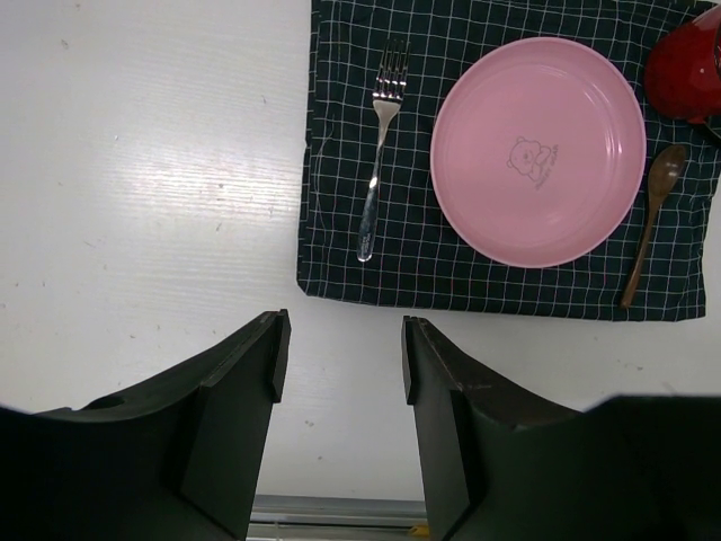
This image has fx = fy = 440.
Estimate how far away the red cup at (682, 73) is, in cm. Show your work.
Real span ≈ 8.0 cm
Endpoints: (682, 24), (682, 120)
Span in pixels = 120 - 24 = 96 px
Distance from the camera = focal length · real span / span in pixels = 440 · 8.0 / 96 = 36.7 cm
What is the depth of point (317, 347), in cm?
43.3
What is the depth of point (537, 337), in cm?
45.0
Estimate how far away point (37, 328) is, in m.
0.41
